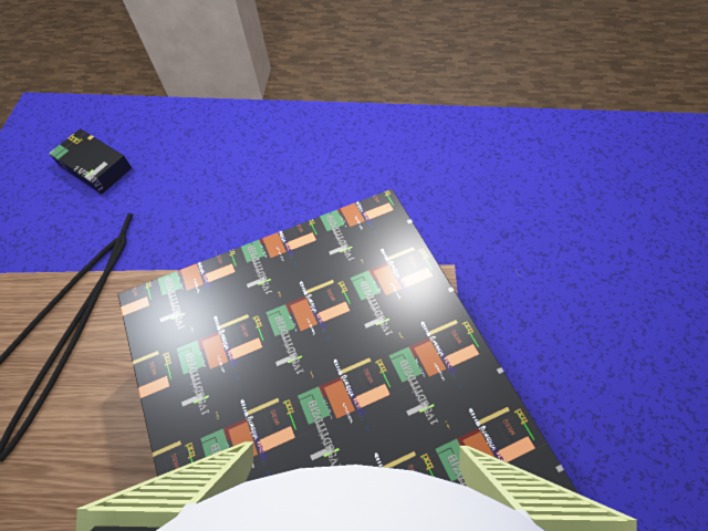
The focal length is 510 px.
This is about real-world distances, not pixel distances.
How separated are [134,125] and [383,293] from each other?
391mm

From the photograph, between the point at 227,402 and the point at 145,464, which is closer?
the point at 227,402

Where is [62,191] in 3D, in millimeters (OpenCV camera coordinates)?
(-302, -76, 525)

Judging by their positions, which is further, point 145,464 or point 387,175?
point 387,175

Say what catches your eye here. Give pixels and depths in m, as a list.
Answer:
- box [325, 356]: 0.320 m

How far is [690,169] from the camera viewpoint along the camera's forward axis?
49.5 cm

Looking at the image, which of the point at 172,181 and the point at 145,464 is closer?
the point at 145,464

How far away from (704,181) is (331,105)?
383mm

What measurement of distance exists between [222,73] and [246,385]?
1562 millimetres

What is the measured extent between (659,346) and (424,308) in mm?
217

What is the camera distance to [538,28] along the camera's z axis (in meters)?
1.857

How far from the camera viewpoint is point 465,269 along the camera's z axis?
17.86 inches

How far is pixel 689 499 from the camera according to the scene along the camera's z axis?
1.158ft

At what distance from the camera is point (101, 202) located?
515mm

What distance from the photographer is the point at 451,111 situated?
552 mm

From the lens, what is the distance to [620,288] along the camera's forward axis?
1.431 feet

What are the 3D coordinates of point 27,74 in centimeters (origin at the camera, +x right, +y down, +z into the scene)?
(-121.4, -70.9, 188.4)

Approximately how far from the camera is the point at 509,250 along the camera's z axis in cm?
46.1
